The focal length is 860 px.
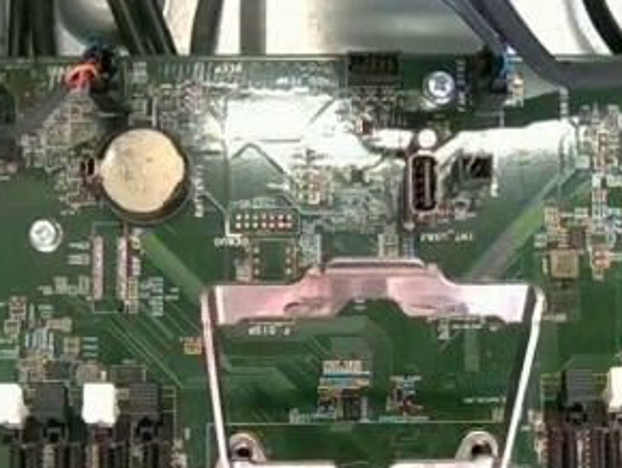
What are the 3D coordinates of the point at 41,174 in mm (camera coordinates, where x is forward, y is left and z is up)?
(209, 64, 14)

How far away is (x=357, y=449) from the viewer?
0.195 meters

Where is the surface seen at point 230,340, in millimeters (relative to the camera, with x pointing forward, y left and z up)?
(199, 19, -25)

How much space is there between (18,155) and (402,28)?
0.102 metres

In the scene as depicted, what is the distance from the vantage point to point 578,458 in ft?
0.627

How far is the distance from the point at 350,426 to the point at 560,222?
0.071 meters

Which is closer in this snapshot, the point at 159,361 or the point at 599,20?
the point at 159,361

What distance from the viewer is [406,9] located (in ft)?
0.761

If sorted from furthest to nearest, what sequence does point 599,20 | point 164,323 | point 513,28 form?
point 599,20 > point 164,323 > point 513,28

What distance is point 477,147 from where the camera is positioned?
0.210 m

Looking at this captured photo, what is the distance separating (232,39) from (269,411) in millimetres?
98

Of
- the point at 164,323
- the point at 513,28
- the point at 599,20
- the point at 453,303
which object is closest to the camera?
the point at 453,303

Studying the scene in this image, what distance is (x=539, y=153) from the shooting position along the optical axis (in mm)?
210

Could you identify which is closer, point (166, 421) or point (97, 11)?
point (166, 421)

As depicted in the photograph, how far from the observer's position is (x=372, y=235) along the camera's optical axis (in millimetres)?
205

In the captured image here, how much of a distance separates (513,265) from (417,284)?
0.061 m

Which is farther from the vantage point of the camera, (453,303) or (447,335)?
(447,335)

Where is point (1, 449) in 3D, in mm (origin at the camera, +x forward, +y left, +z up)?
(193, 72, -50)

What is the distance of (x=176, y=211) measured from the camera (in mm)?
206

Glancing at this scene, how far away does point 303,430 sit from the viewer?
0.196m

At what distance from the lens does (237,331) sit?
0.199 m

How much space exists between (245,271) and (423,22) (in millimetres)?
83

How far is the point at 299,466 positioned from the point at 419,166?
0.073 metres
